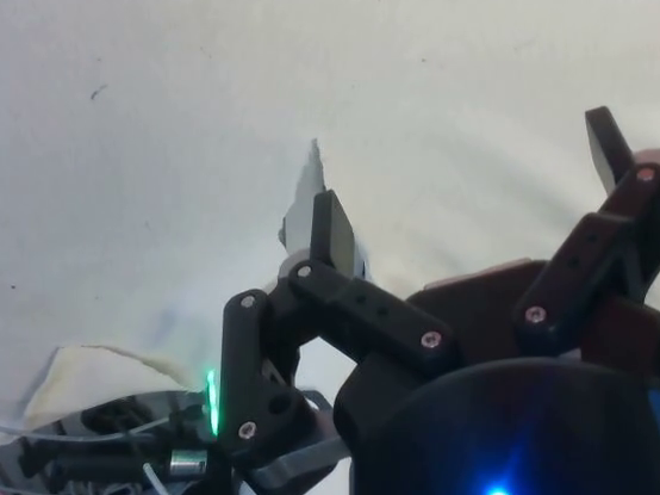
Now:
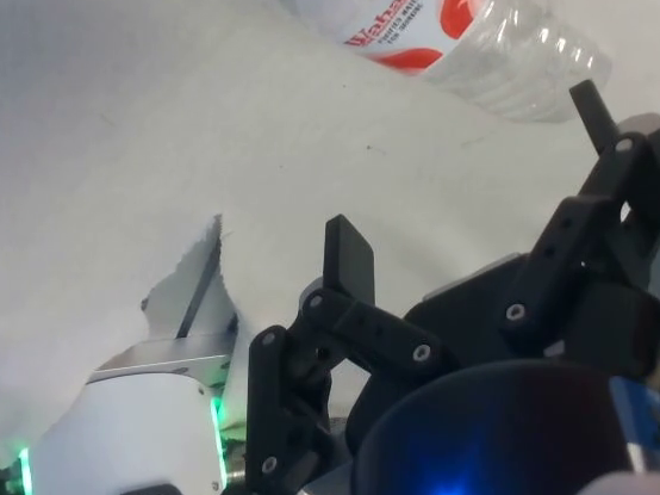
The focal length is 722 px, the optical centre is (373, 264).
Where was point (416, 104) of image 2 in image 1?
[450, 10]
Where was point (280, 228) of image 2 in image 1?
[372, 152]
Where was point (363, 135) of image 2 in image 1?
[413, 47]
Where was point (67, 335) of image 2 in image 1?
[227, 266]
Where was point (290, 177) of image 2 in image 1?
[363, 96]
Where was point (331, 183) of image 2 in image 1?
[402, 100]
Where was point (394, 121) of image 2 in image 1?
[437, 29]
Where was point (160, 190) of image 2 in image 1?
[261, 116]
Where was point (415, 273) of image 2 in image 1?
[523, 204]
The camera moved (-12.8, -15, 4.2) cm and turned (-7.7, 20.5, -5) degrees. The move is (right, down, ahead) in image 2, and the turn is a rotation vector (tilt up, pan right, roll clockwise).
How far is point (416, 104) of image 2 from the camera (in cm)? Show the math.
Same point in image 1: (450, 10)
Lens distortion: small
Corrected for the turn = (450, 10) rotated by (7.7, -20.5, 5) degrees = (213, -116)
Shift in y = -116 − 104 = -220 px
Pixels from centre = -116 − 264 = -380 px
Depth = (focal length × move down − pixels from centre × move ahead) / shift = (722 × (-15) − (-380) × 4.2) / (-220) = (-10830 − (-1596)) / (-220) = -9234 / (-220) = 42.0 cm
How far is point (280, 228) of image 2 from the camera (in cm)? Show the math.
Same point in image 1: (372, 152)
Lens distortion: small
Corrected for the turn = (372, 152) rotated by (7.7, -20.5, 5) degrees = (113, 26)
Shift in y = 26 − 228 = -202 px
Pixels from centre = 26 − 264 = -238 px
Depth = (focal length × move down − pixels from centre × move ahead) / shift = (722 × (-15) − (-238) × 4.2) / (-202) = (-10830 − (-999.6)) / (-202) = -9830.4 / (-202) = 48.7 cm
